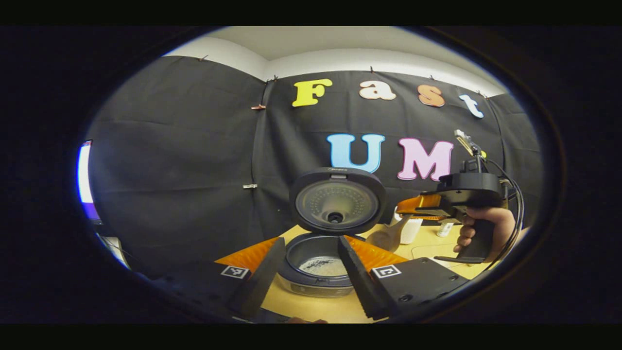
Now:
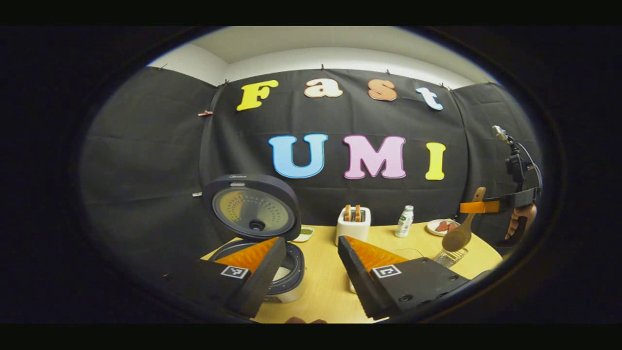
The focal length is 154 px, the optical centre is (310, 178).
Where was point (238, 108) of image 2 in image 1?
[294, 104]
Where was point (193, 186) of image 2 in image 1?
[244, 178]
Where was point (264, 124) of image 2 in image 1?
[321, 122]
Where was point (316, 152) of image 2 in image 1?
[373, 152]
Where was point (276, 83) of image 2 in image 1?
[330, 83]
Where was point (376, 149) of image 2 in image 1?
[428, 153]
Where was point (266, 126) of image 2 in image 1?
[323, 123]
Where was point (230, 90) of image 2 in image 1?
[282, 86]
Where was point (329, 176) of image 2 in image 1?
[384, 175]
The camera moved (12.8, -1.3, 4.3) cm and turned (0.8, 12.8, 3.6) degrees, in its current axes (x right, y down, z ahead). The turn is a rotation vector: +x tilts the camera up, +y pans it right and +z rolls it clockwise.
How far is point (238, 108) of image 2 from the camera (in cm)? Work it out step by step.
Same point in image 1: (294, 104)
Lens distortion: too large to triangulate
Depth ≈ 87.3 cm
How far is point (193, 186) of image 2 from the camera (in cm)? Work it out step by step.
Same point in image 1: (244, 178)
Lens distortion: too large to triangulate
Depth ≈ 85.0 cm
